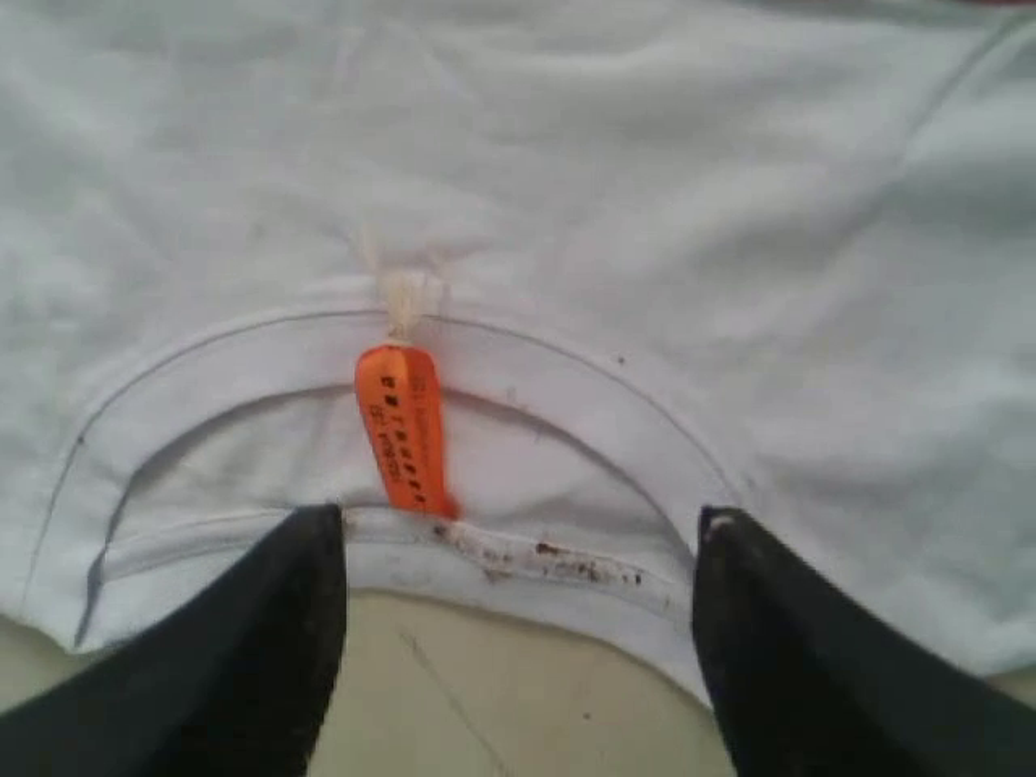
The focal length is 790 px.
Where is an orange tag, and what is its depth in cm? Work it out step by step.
Location: (397, 381)
Opposite edges: (369, 438), (442, 428)
Apparent size = √((442 − 369)² + (438 − 428)²) = 74 px
Real size ≈ 1.9 cm
Depth = focal length × real size ÷ apparent size = 790 × 1.9 ÷ 74 = 20.3 cm
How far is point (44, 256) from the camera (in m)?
0.216
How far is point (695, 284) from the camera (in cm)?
19.3
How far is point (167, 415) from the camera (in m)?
0.223
